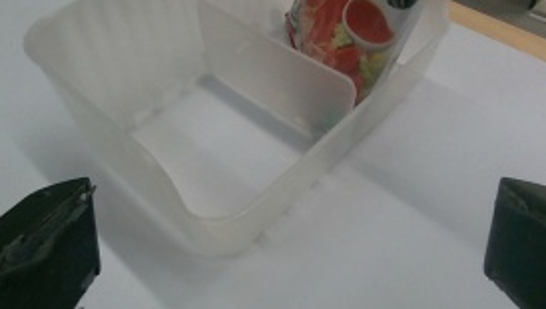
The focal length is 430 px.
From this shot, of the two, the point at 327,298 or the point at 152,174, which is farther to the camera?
the point at 327,298

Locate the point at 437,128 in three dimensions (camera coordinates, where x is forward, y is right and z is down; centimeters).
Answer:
(29.7, 11.0, -1.7)

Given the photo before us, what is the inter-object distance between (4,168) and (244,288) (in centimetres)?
18.0

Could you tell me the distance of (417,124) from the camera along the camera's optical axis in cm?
30.0

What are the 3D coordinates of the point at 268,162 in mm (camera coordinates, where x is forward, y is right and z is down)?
(279, -3, 5)

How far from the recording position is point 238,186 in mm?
267

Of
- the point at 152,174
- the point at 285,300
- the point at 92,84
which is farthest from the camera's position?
the point at 92,84

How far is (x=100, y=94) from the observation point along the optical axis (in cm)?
26.9

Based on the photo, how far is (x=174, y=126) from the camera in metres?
0.299

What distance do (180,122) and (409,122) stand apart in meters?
0.158

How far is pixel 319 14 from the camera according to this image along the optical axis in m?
0.284

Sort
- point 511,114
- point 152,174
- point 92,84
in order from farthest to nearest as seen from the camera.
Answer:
point 511,114
point 92,84
point 152,174

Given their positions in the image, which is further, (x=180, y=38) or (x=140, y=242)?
(x=180, y=38)

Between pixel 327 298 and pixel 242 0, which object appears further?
pixel 242 0

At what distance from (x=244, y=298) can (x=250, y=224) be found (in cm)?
4.1

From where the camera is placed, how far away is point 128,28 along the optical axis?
26.4 cm

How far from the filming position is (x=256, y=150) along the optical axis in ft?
0.937

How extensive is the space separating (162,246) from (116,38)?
0.418 feet

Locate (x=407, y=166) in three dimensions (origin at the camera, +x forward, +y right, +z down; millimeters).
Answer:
(277, 85, 8)

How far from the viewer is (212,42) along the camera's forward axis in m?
0.305

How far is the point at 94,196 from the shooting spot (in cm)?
26.4

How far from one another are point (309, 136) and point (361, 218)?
6.7 centimetres

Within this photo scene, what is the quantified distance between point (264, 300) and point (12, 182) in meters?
0.179
